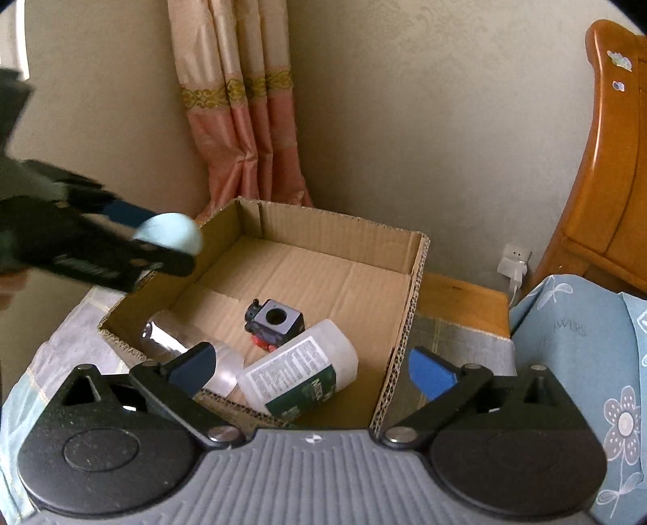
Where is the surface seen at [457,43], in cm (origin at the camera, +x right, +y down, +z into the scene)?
(32.8, -52.8, 46.9)

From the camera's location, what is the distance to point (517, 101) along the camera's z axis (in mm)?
486

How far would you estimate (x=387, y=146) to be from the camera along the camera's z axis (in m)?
0.73

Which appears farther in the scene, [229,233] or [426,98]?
[426,98]

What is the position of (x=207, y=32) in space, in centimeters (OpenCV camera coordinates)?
(-19.6, -45.2, 39.6)

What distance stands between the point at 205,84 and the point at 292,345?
1.784 ft

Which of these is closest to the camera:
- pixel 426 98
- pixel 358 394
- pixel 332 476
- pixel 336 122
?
pixel 332 476

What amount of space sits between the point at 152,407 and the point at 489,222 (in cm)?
86.5

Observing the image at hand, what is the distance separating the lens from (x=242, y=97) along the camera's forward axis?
50.9 cm

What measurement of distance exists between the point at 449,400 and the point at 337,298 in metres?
0.27

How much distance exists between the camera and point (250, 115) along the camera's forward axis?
57.1 centimetres

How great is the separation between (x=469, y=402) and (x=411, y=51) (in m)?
0.75

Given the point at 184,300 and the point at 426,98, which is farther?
the point at 426,98

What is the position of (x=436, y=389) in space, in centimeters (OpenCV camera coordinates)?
(4.6, 4.2, 10.0)

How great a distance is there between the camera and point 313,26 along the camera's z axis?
1.878 feet

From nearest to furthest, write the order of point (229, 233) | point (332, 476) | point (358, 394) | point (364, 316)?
point (332, 476) < point (358, 394) < point (364, 316) < point (229, 233)

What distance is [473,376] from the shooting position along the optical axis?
8.1cm

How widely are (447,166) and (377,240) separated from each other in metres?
0.50

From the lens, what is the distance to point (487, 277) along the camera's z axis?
0.83m

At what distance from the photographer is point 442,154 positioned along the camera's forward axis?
2.210 feet

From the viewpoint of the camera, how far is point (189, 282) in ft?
1.10

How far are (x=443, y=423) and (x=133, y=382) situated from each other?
8.5 cm

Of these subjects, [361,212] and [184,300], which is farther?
[361,212]
